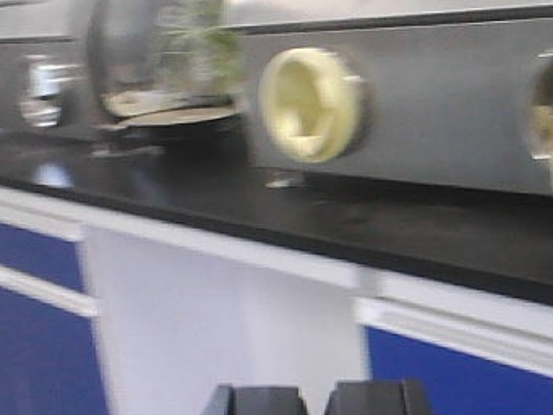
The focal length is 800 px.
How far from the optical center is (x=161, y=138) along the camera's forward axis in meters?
1.499

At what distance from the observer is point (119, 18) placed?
1574 mm

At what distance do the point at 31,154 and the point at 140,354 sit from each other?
500 millimetres

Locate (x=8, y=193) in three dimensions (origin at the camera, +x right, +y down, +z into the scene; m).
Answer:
(-0.490, -0.025, 1.505)

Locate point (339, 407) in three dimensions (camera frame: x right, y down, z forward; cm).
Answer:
(0.9, 2.8, 11.2)

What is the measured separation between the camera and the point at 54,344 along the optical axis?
5.219 feet

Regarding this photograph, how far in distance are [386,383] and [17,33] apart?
1.671m

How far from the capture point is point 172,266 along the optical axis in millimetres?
1293

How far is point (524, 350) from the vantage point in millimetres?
765

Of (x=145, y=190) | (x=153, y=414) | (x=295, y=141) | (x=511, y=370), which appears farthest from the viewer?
(x=153, y=414)

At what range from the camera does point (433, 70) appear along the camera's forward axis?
932mm

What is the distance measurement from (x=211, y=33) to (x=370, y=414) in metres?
1.580

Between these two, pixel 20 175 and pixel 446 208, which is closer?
pixel 446 208

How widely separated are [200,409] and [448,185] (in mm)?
585

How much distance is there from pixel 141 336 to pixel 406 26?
77.2cm

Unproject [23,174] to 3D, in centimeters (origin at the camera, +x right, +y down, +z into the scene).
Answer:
(-46.1, -6.0, 149.6)

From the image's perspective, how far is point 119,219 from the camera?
1.244m

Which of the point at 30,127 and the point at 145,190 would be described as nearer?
the point at 145,190

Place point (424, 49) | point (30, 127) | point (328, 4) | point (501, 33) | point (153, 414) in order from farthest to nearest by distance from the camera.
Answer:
point (30, 127), point (153, 414), point (328, 4), point (424, 49), point (501, 33)

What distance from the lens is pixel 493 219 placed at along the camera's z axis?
0.906 metres

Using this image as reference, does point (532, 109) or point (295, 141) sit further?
point (295, 141)

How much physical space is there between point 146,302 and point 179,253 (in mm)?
184

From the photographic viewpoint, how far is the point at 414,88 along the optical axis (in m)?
0.960
